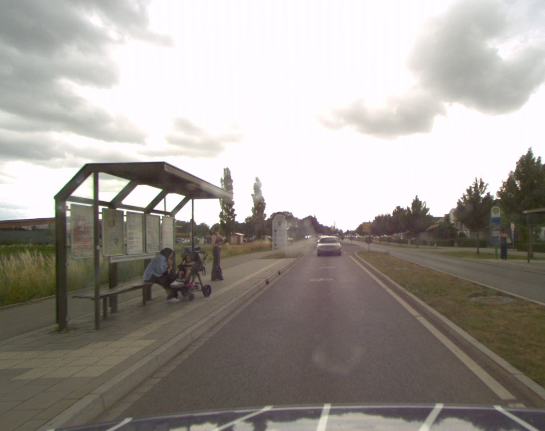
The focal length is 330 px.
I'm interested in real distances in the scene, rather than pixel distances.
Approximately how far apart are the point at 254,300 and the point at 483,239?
36857 mm

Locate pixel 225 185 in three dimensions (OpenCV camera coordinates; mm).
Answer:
(-9946, -6706, 79254)

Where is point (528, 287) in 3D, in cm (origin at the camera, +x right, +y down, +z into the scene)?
(771, 213, 872)

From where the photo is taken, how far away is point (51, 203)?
5.63 m

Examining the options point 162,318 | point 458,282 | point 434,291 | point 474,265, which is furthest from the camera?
point 474,265

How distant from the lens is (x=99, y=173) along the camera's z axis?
18.6 ft

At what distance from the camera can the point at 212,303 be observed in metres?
7.87

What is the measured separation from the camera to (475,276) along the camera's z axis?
11.3m

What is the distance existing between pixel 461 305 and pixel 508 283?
15.8 ft

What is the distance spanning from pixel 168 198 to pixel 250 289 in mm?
3430

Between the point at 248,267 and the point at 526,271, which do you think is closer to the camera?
the point at 526,271

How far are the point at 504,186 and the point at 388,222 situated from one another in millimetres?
37752

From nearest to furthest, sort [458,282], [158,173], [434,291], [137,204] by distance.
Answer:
[158,173] → [137,204] → [434,291] → [458,282]

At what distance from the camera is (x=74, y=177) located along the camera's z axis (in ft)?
18.6

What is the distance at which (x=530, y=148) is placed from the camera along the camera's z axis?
18.3 metres

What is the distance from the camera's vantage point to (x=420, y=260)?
1879 cm

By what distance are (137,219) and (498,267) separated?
15.0 meters

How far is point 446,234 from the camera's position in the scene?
58.0 m

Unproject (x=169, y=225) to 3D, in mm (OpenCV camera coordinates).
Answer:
(-2528, 290, 9041)

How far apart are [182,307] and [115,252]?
5.90 ft

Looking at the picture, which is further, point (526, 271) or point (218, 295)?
point (526, 271)

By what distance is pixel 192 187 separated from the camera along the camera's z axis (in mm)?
6490

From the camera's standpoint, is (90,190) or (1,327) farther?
(1,327)
